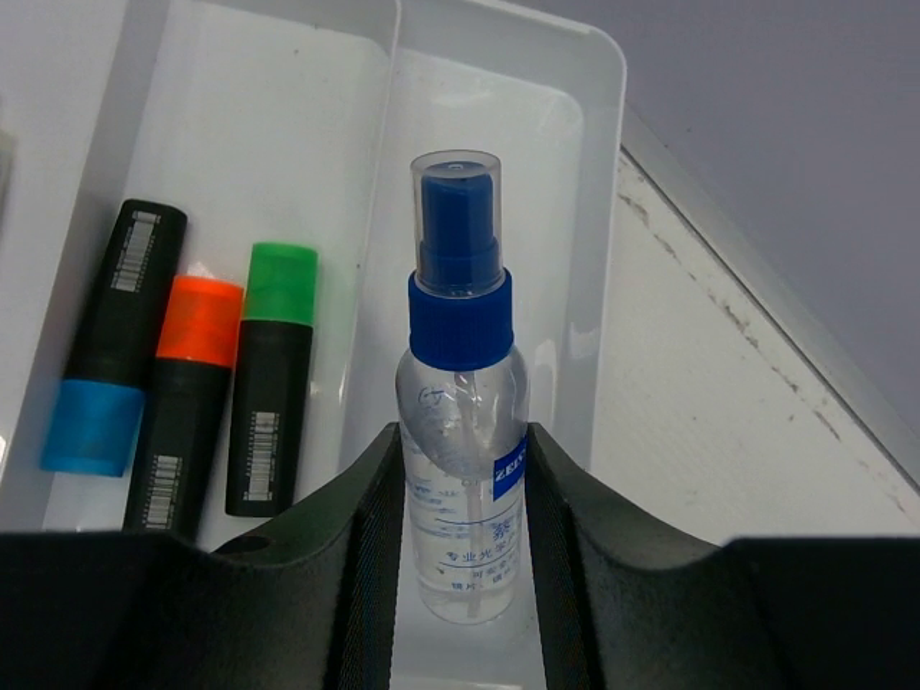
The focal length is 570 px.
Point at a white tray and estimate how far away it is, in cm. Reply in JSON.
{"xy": [276, 118], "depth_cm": 24.6}
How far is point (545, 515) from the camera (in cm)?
10.4
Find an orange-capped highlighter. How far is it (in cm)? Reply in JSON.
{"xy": [196, 351], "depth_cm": 20.7}
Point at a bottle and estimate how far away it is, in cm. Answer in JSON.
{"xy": [462, 374], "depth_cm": 12.6}
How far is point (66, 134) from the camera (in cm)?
22.5
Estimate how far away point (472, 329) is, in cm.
12.2
